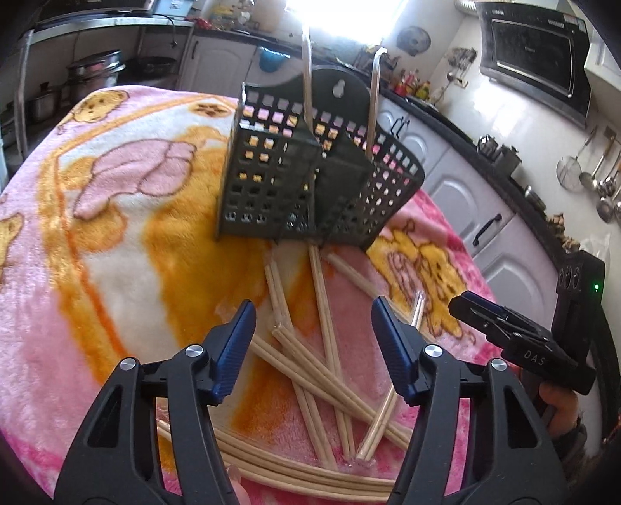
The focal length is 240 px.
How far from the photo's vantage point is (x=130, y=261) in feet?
0.490

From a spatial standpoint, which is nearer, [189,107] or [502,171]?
[189,107]

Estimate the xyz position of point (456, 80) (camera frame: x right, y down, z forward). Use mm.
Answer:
(1138, -1300, 1250)

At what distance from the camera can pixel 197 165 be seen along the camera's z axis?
0.257m

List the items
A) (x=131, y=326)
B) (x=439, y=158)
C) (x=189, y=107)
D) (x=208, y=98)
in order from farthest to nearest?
(x=439, y=158) > (x=208, y=98) > (x=189, y=107) > (x=131, y=326)

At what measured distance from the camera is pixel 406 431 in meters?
0.137

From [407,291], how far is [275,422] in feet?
0.668

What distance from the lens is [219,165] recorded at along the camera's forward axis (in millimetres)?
273

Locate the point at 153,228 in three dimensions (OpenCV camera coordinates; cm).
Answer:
(-13.7, -1.6, 17.8)

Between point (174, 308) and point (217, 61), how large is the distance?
151.4 centimetres

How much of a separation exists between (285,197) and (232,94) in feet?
4.708

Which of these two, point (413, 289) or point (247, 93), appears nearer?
point (247, 93)

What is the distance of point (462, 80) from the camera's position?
1.193 m

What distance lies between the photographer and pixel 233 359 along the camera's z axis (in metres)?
0.081

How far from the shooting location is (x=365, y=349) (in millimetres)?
187

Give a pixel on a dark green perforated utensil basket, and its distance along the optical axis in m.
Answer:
(302, 181), 0.181 m

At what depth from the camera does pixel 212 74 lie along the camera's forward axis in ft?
3.549

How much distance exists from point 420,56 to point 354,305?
88.02 inches
